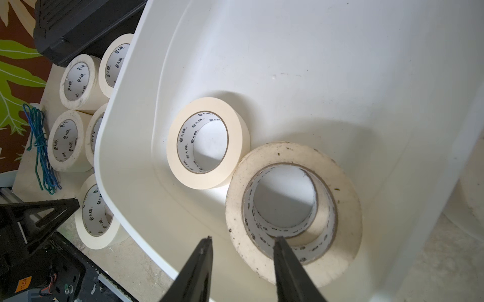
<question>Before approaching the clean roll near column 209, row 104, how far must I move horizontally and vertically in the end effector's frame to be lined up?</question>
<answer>Left 44 millimetres; up 37 millimetres.</answer>
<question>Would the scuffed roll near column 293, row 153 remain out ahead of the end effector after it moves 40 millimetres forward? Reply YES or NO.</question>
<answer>YES.</answer>
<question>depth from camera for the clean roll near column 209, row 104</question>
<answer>About 230 millimetres.</answer>
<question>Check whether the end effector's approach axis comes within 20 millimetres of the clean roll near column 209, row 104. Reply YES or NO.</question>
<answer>NO.</answer>
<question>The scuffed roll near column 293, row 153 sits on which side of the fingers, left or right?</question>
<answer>Right.</answer>
